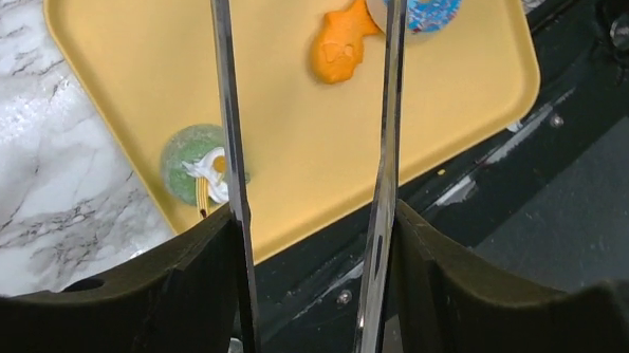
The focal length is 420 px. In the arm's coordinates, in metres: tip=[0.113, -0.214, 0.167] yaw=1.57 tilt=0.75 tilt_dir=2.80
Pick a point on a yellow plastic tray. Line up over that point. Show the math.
Yellow plastic tray: pixel (127, 7)
Where the gripper would land: (261, 146)
Gap right in the image ≈ -0.080 m
Gap up in the image ≈ 0.091 m
Image right, in the arm's axes = (cos(yaw), sin(yaw)) = (cos(1.57), sin(1.57)) = (0.001, 1.000)
Image up, in the arm's axes = (-sin(yaw), cos(yaw)) = (-1.000, 0.001)
Move = gap right × image right + gap up × image up = -0.080 × (0.001, 1.000) + 0.091 × (-1.000, 0.001) = (-0.091, -0.080) m
Goal = tip + move = (0.113, -0.214) + (-0.091, -0.080) = (0.022, -0.294) m
Length of the move = √((-0.091)² + (-0.080)²) = 0.121 m
Already lined up (within 0.02 m)? 0.121 ≥ 0.02, so no
